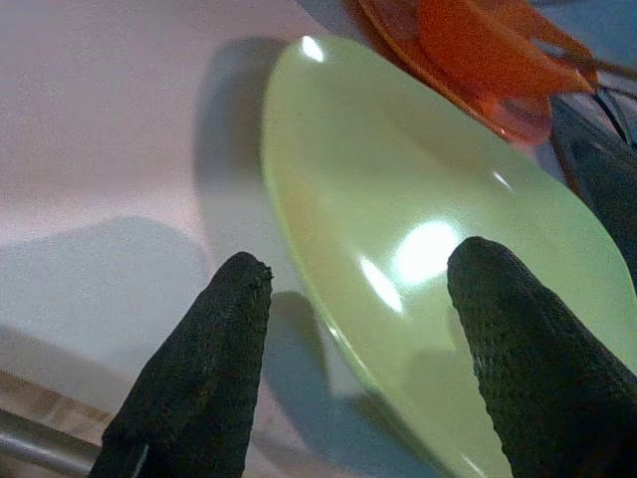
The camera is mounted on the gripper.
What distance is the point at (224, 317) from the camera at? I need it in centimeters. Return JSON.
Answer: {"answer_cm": 7.1}
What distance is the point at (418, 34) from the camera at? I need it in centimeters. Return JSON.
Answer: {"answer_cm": 28.5}
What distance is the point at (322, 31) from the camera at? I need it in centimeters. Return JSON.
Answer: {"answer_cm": 24.9}
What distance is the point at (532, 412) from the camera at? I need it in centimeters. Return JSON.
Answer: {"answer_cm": 6.7}
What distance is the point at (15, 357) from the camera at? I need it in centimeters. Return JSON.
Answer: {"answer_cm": 9.1}
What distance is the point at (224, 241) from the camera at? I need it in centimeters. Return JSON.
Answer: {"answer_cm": 12.7}
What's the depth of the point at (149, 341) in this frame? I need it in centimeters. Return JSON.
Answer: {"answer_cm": 10.1}
